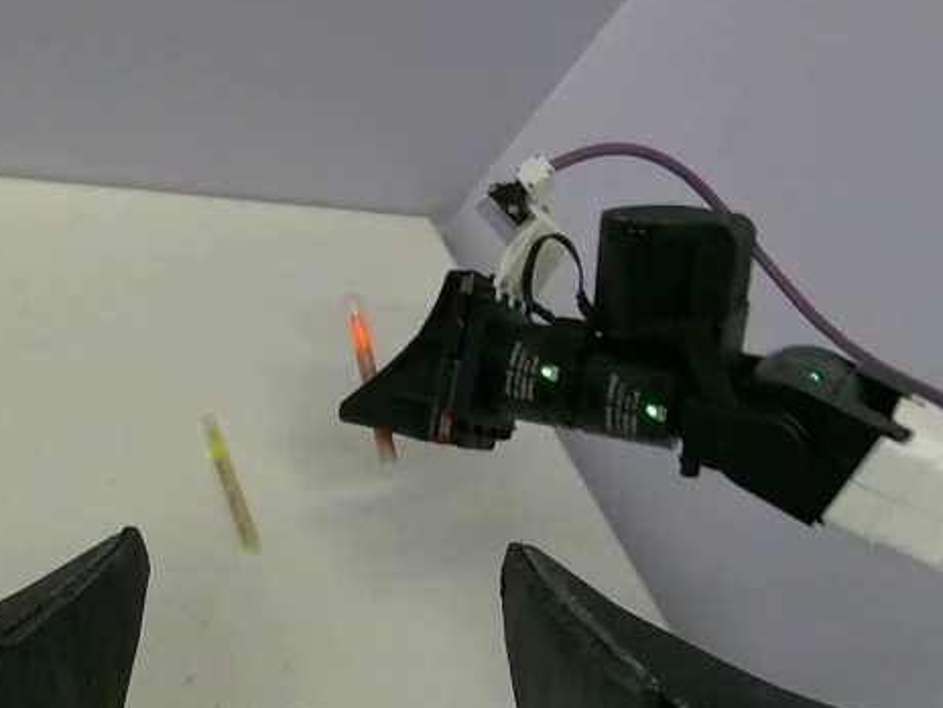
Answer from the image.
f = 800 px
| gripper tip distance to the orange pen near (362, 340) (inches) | 15 |
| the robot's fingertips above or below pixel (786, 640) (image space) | above |
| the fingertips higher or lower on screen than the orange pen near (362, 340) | lower |
